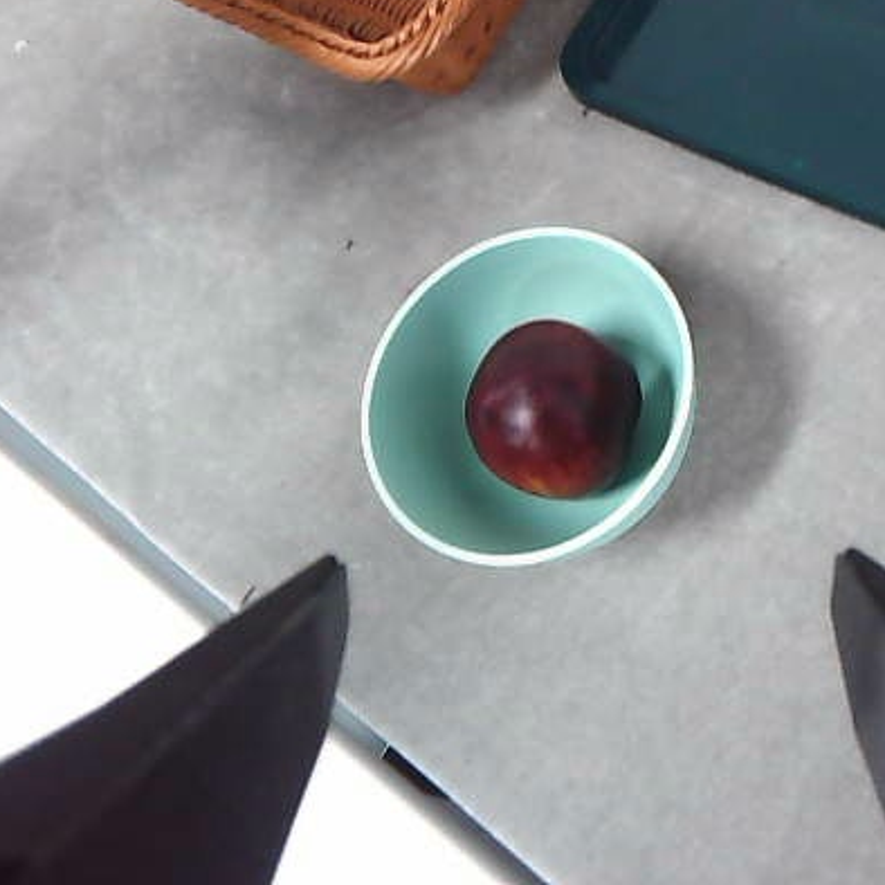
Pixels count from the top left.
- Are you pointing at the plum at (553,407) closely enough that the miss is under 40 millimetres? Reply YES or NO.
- NO
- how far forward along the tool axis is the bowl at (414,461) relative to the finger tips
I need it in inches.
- 8.8 inches
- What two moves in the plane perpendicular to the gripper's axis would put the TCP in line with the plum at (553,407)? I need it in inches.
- left: 0.4 inches; down: 2.7 inches
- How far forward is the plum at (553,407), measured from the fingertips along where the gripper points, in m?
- 0.197 metres
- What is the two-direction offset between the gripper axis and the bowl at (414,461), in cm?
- left: 6.3 centimetres; down: 10.1 centimetres
